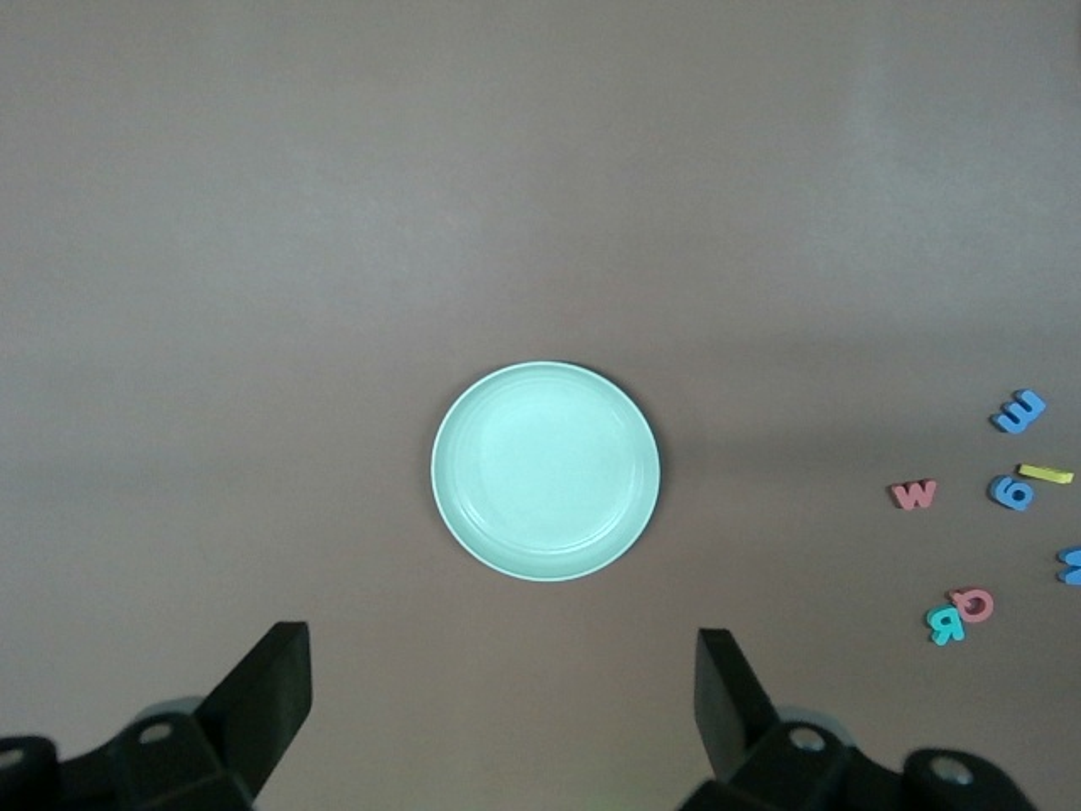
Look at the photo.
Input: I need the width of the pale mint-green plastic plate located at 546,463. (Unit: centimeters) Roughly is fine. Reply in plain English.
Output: About 20 centimetres.
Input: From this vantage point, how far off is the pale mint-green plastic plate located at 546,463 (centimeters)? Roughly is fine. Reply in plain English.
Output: It's about 59 centimetres away.
